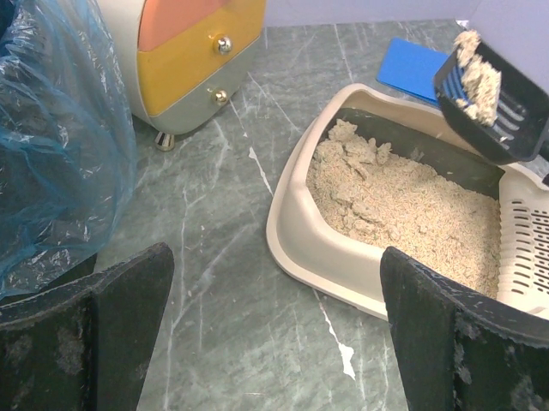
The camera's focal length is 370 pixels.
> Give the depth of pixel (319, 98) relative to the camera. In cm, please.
Somewhere near 61.7 centimeters.
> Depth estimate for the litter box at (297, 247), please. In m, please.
0.391 meters from the camera.
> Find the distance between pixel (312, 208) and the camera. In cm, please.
35.9 centimeters.
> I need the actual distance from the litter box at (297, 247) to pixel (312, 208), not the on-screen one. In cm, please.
About 5.4 centimeters apart.
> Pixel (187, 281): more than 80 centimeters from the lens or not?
nope
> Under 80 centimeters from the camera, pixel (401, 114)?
yep
